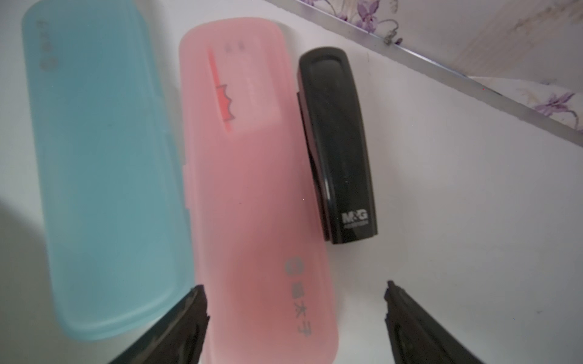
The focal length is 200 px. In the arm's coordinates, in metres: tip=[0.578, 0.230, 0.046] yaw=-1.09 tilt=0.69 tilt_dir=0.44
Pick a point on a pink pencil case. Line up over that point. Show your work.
Pink pencil case: at (252, 188)
Where the gripper would land: (299, 286)
Error right in the picture ~ -0.028 m
Error up in the picture ~ 0.052 m
Picture right, in the arm's axes = (cos(yaw), sin(yaw)) = (cos(-1.09), sin(-1.09)) = (0.462, -0.887)
Picture up, in the arm's axes = (-sin(yaw), cos(yaw)) = (0.887, 0.462)
Move = error right * picture right + error up * picture up = -0.028 * (0.462, -0.887) + 0.052 * (0.887, 0.462) = (0.033, 0.049) m
New position = tip + move = (0.578, 0.230) + (0.033, 0.049) = (0.611, 0.279) m
Length of the move = sqrt(0.033**2 + 0.049**2) = 0.059 m
Lined up before the move (within 0.02 m)? 0.059 >= 0.02, so no
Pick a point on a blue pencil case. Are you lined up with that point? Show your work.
Blue pencil case: at (104, 157)
Where the gripper would land: (299, 286)
Error right in the picture ~ -0.123 m
Error up in the picture ~ 0.070 m
Picture right, in the arm's axes = (cos(yaw), sin(yaw)) = (cos(-1.09), sin(-1.09)) = (0.462, -0.887)
Picture up, in the arm's axes = (-sin(yaw), cos(yaw)) = (0.887, 0.462)
Move = error right * picture right + error up * picture up = -0.123 * (0.462, -0.887) + 0.070 * (0.887, 0.462) = (0.005, 0.141) m
New position = tip + move = (0.578, 0.230) + (0.005, 0.141) = (0.583, 0.371) m
Length of the move = sqrt(0.005**2 + 0.141**2) = 0.141 m
Lined up (within 0.02 m)? 0.141 >= 0.02, so no
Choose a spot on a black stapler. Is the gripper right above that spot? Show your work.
Black stapler: at (338, 141)
Where the gripper would land: (299, 286)
Error right in the picture ~ 0.021 m
Error up in the picture ~ 0.074 m
Picture right, in the arm's axes = (cos(yaw), sin(yaw)) = (cos(-1.09), sin(-1.09)) = (0.462, -0.887)
Picture up, in the arm's axes = (-sin(yaw), cos(yaw)) = (0.887, 0.462)
Move = error right * picture right + error up * picture up = 0.021 * (0.462, -0.887) + 0.074 * (0.887, 0.462) = (0.075, 0.016) m
New position = tip + move = (0.578, 0.230) + (0.075, 0.016) = (0.653, 0.246) m
Length of the move = sqrt(0.075**2 + 0.016**2) = 0.077 m
Lined up (within 0.02 m)? 0.077 >= 0.02, so no
